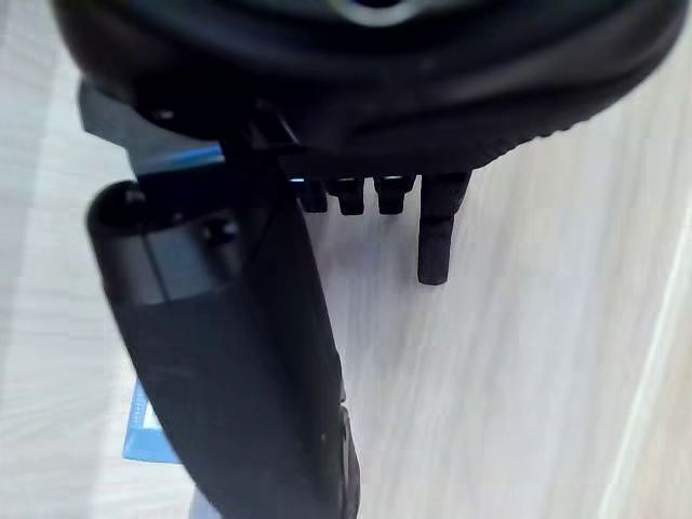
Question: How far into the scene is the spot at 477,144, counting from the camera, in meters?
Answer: 0.060 m

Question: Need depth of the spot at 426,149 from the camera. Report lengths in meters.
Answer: 0.062 m

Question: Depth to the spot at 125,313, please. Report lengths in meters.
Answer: 0.047 m

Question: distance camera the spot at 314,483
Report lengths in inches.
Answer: 2.6 in

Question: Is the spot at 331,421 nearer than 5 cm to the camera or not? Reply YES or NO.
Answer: NO

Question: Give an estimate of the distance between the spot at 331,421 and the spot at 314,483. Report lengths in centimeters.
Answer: 1.3 cm

